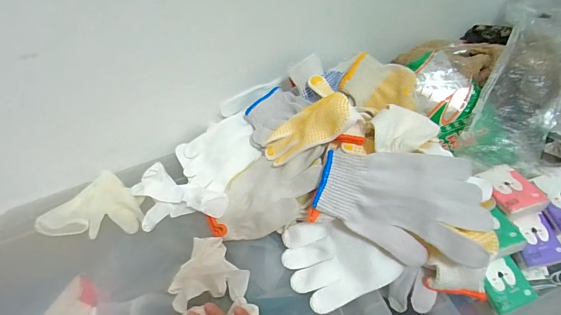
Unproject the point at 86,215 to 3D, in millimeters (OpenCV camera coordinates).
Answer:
(-315, 95, 563)

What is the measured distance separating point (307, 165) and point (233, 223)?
143 mm

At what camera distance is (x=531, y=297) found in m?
0.400

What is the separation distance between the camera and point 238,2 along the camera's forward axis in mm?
916

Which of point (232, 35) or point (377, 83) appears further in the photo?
point (232, 35)

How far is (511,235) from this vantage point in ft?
1.333

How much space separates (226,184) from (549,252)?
45.1cm

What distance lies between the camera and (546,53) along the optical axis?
0.504 metres

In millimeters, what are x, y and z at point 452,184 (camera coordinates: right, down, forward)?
(207, 32, 409)

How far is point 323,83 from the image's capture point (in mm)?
546

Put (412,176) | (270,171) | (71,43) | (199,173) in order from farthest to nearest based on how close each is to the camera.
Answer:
(71,43)
(199,173)
(270,171)
(412,176)

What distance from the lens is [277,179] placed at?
0.499 m

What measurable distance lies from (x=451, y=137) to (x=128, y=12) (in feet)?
2.476

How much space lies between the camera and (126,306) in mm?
490

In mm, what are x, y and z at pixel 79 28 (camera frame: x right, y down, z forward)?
(-451, -291, 778)

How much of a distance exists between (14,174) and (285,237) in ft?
2.135

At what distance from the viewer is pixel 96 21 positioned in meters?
0.781

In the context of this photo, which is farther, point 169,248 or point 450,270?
point 169,248

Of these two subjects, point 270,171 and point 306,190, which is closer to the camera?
point 306,190

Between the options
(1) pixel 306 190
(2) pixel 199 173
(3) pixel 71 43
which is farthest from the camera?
(3) pixel 71 43

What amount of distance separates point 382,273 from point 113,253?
411 mm

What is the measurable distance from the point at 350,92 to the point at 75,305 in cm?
53.1

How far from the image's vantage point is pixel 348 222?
43.2cm
